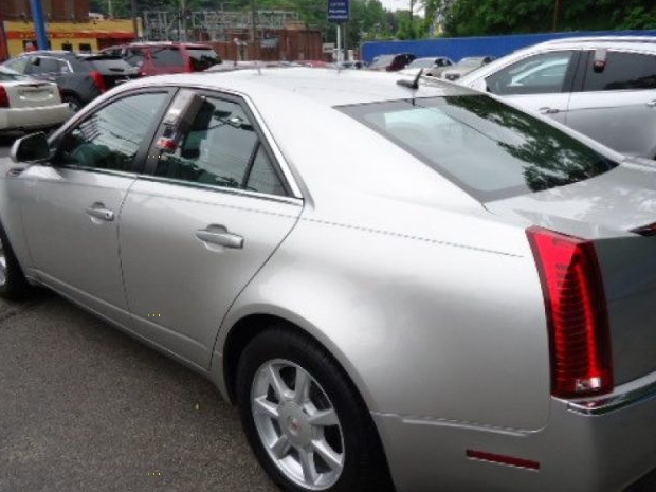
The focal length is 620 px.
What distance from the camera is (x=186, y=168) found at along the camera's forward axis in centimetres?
277

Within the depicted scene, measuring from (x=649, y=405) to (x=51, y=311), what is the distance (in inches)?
148

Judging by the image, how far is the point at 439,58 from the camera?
94.6 ft

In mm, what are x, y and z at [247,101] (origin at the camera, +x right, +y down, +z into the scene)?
(-332, -597, 2587)

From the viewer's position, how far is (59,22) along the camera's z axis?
50.0 meters

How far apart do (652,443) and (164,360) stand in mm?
2593

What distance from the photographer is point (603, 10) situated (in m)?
34.1

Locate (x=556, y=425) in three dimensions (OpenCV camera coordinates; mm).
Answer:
(618, 488, 1637)

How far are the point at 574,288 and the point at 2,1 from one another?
53989 millimetres

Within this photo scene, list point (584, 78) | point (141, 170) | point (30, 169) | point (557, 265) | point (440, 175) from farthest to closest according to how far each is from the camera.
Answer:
point (584, 78) > point (30, 169) > point (141, 170) > point (440, 175) > point (557, 265)

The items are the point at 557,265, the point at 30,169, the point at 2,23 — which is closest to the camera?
the point at 557,265

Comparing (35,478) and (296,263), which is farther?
(35,478)

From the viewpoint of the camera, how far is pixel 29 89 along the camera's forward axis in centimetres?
1205

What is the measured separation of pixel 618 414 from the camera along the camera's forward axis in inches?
63.8

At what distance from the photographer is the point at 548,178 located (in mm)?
2261

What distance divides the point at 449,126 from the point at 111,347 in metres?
2.38

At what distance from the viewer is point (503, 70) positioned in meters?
6.41

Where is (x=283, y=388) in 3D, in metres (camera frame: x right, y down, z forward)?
(-0.17, 0.53, 2.29)

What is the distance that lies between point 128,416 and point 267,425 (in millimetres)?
926

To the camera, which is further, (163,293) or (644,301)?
(163,293)

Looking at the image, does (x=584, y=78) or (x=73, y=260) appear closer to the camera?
(x=73, y=260)

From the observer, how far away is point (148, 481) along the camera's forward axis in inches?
99.4

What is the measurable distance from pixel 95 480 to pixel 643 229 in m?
2.25
